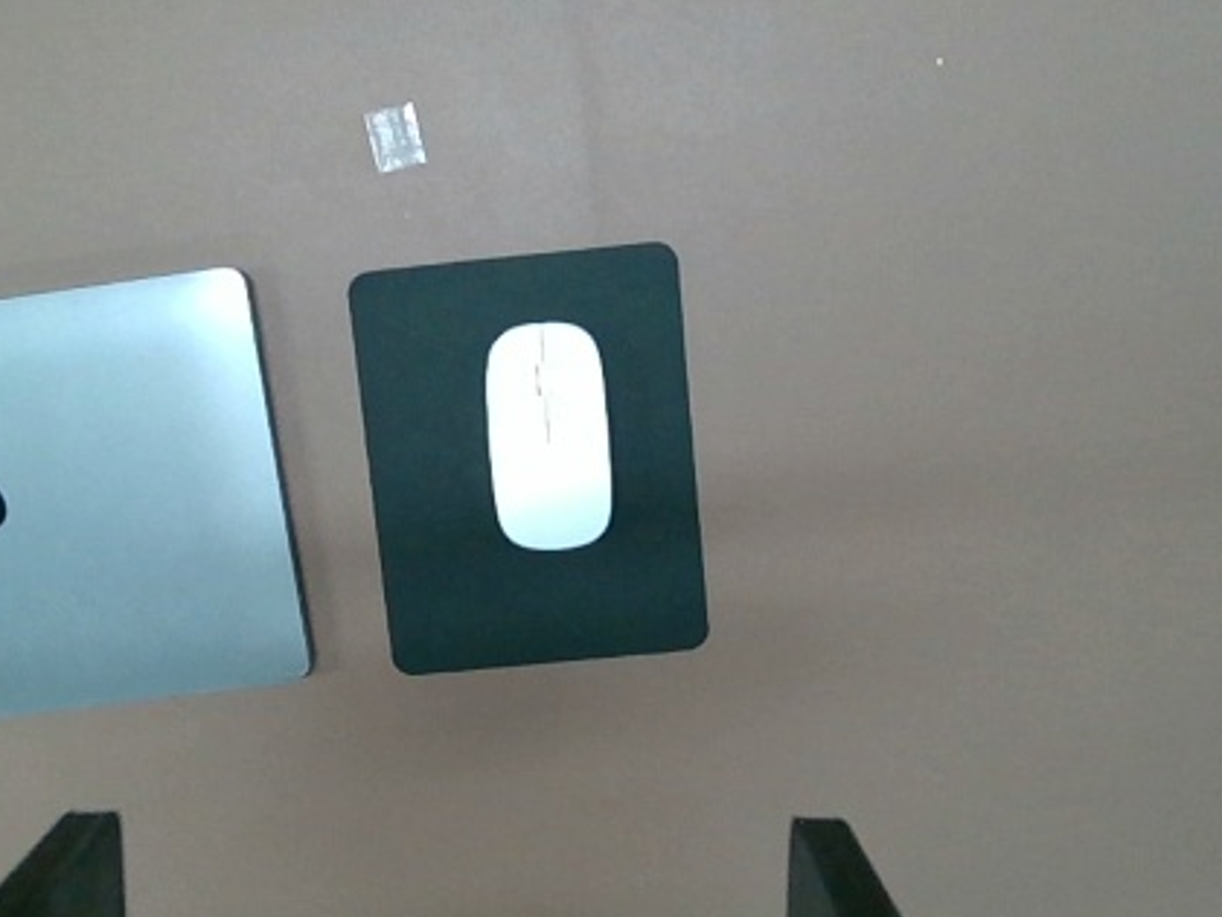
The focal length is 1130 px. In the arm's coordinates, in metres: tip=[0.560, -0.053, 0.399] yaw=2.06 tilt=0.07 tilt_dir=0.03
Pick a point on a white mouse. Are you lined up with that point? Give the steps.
White mouse: at (551, 426)
Going straight down, the gripper lands at: (534, 420)
Gap right in the image ≈ 0.008 m
Gap up in the image ≈ -0.003 m
Image right, in the arm's axes = (cos(yaw), sin(yaw)) = (cos(2.06), sin(2.06)) = (-0.470, 0.883)
Image up, in the arm's axes = (-sin(yaw), cos(yaw)) = (-0.883, -0.470)
Move = gap right × image right + gap up × image up = 0.008 × (-0.470, 0.883) + (-0.003) × (-0.883, -0.470) = (-0.001, 0.008) m
Goal = tip + move = (0.560, -0.053) + (-0.001, 0.008) = (0.559, -0.045) m
Length of the move = √((-0.001)² + 0.008²) = 0.008 m
Lined up (within 0.02 m)? 0.008 < 0.02, so yes
